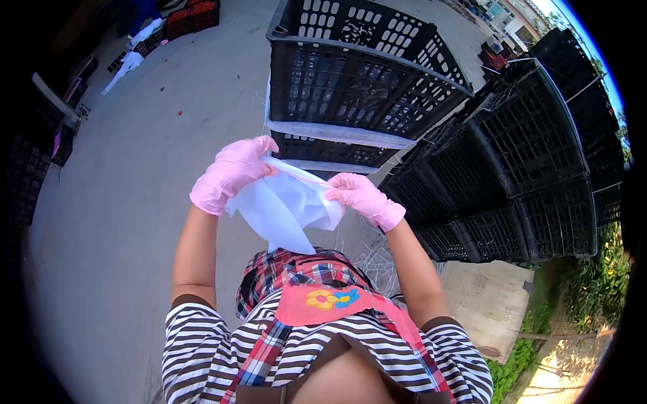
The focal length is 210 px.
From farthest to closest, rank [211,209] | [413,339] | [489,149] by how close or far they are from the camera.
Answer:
[489,149] > [211,209] > [413,339]

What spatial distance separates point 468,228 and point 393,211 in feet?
2.170

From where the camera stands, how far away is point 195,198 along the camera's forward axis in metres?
0.248

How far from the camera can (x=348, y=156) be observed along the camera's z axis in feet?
2.623

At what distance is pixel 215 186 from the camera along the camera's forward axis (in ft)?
0.824

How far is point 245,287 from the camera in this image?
0.429 m

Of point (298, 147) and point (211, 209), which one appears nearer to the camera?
point (211, 209)

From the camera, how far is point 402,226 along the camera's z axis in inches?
13.54

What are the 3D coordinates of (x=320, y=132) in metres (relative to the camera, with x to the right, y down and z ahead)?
(-0.003, -0.232, 0.591)

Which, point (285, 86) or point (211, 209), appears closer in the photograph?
point (211, 209)

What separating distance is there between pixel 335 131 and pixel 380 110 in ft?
0.504

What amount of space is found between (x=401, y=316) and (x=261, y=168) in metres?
0.310

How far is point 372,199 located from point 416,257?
0.429 ft

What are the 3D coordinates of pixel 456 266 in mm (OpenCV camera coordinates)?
(1114, 463, 1400)

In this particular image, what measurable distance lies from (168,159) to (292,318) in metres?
1.495

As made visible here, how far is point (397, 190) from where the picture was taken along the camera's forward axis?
3.338 feet

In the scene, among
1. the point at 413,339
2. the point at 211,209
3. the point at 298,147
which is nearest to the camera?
the point at 413,339

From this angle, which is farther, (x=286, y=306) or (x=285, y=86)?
(x=285, y=86)

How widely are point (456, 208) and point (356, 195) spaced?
653mm

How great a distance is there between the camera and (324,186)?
387 millimetres

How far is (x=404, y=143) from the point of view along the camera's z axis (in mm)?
643

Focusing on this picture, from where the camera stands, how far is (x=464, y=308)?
1.158m

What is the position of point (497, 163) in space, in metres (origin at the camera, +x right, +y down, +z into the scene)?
(0.542, -0.144, 0.456)
